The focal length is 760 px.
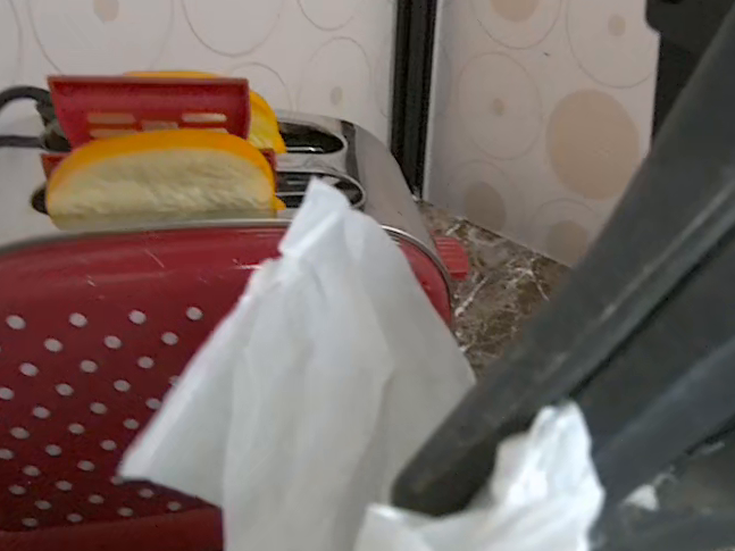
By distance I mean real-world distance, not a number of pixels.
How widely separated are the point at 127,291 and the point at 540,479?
13.64 inches

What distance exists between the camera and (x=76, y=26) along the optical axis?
589 millimetres

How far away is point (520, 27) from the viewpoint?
0.775 meters

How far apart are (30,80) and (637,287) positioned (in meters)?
0.566

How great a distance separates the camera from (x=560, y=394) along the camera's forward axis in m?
0.073

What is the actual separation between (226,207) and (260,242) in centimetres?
2.6

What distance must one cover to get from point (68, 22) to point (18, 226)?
227 mm

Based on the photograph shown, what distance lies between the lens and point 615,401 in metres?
0.071

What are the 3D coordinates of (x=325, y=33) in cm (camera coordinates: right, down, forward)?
(-2.7, -20.5, 76.6)

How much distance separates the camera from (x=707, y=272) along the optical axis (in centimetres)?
7.3

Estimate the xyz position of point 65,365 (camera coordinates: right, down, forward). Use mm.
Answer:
(-133, 42, 404)

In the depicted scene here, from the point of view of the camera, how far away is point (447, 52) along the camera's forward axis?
84.4 cm

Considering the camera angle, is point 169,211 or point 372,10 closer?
point 169,211

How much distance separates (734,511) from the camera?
85mm

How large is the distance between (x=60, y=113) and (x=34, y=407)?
0.129 metres

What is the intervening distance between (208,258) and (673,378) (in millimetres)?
341

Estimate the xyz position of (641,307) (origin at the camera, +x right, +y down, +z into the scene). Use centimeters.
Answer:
(2.8, 0.3, 7.4)

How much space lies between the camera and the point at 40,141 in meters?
0.492

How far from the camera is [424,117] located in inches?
34.45
